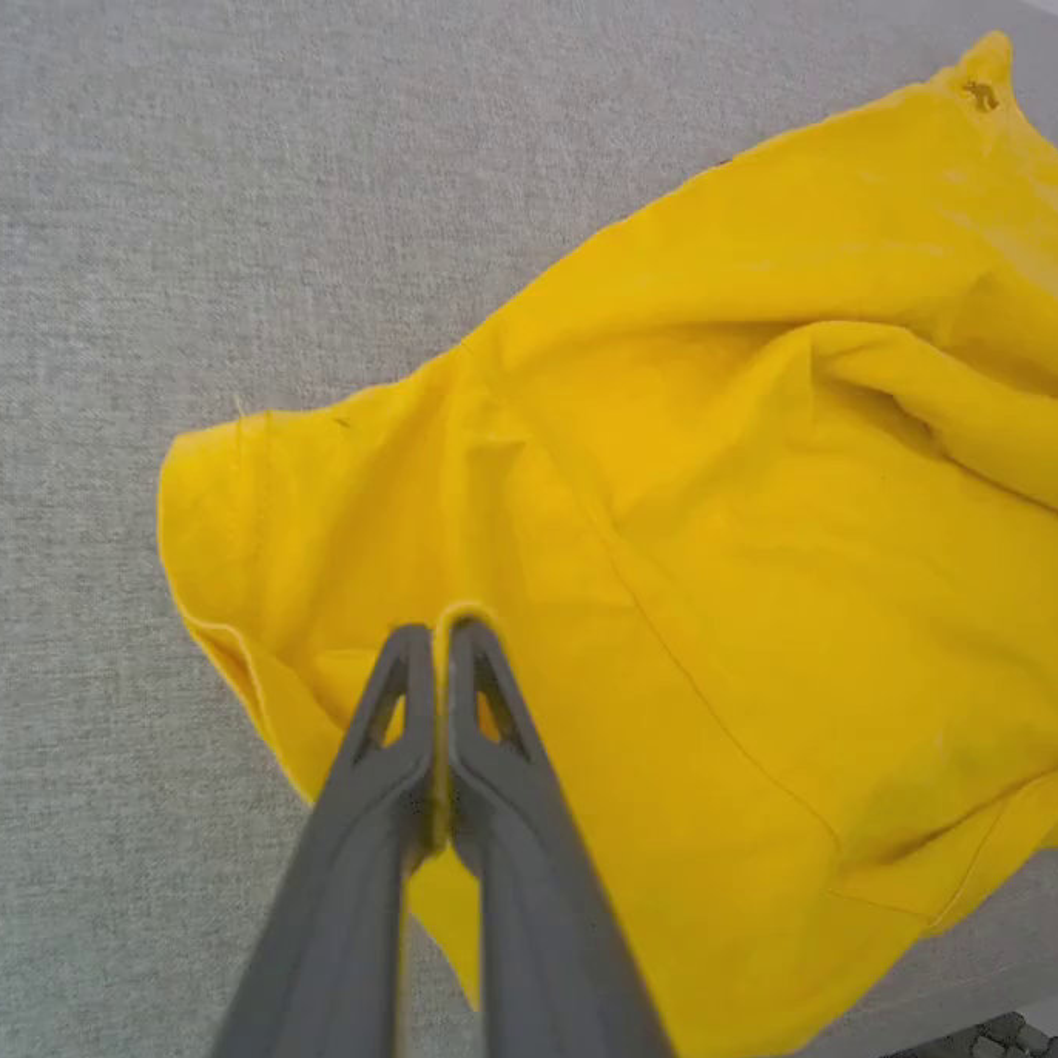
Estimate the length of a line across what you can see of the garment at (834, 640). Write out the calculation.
Physical size ≈ 19.2 cm
Opposite edges: (623, 222), (971, 911)
Apparent size = √((971 − 623)² + (911 − 222)²) = 772 px
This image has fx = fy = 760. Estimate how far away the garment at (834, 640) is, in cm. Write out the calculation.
Distance from the camera = focal length × physical size ÷ apparent size = 760 × 19.2 ÷ 772 = 18.9 cm
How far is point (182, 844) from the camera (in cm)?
14.5
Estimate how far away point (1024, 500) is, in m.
0.225
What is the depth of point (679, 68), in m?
0.254
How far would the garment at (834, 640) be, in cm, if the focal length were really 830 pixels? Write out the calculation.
Distance from the camera = focal length × physical size ÷ apparent size = 830 × 19.2 ÷ 772 = 20.6 cm
